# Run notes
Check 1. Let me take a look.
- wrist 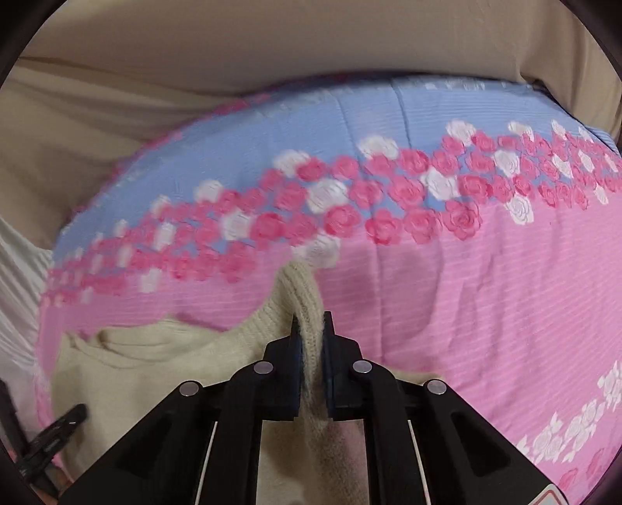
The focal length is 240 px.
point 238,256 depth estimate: 195 mm.
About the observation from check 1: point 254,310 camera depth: 171 mm.
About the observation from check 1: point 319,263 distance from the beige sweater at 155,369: 172 mm.
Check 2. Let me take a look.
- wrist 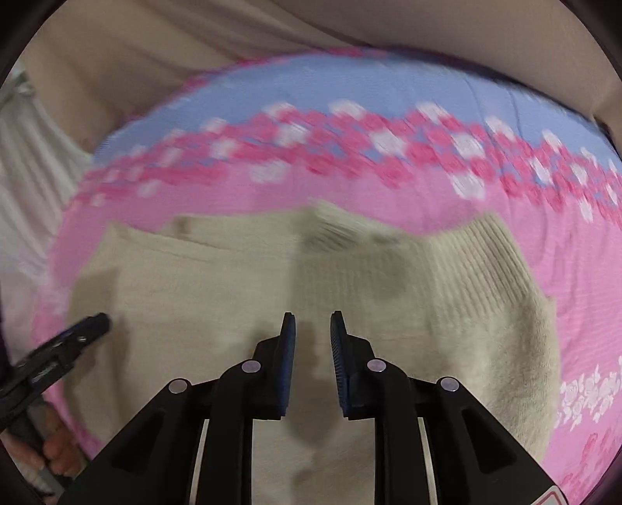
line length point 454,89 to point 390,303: 285 mm.
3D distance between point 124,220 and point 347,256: 267 mm.
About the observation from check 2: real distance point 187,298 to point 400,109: 278 mm.
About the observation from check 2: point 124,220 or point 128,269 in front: Point 128,269.
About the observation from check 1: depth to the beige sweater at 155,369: 161 mm.
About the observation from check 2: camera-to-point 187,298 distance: 175 mm.
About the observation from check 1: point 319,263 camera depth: 178 mm.
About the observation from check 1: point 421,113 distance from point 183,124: 411 mm.
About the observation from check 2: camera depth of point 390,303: 151 mm.
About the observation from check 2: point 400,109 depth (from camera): 212 mm.
